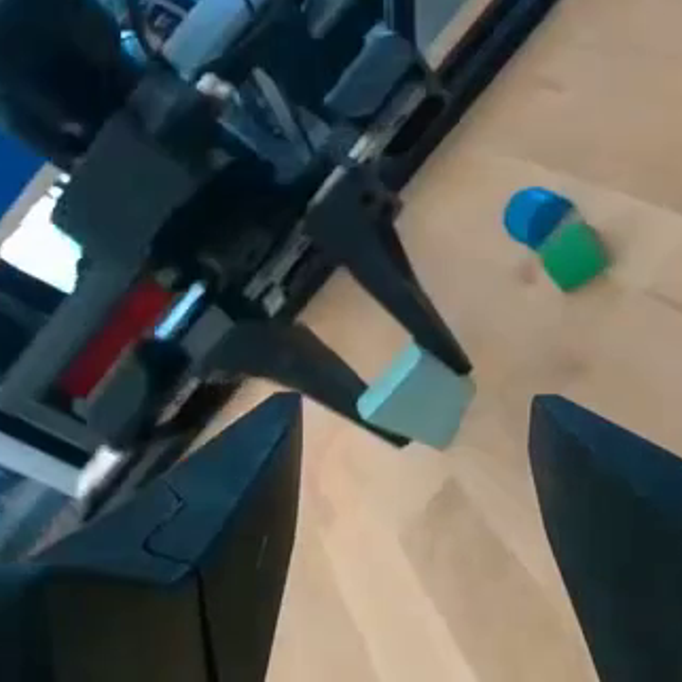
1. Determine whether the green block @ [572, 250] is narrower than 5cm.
yes
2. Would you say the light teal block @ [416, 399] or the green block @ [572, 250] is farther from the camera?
the green block
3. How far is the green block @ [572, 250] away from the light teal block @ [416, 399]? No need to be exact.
19cm
